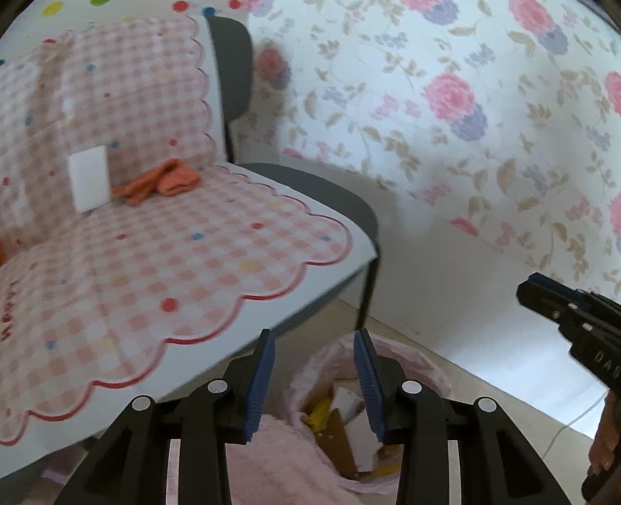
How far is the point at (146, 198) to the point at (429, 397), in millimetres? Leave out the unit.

439

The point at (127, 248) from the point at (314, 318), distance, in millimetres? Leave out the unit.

641

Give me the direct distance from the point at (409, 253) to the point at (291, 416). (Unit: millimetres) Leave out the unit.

501

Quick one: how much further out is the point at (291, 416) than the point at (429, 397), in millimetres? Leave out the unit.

230

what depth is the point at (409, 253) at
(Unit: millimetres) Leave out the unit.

647

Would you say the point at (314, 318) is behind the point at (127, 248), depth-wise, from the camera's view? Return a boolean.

true

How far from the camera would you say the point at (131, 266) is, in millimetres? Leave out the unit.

221

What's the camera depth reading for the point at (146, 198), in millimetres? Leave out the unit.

355

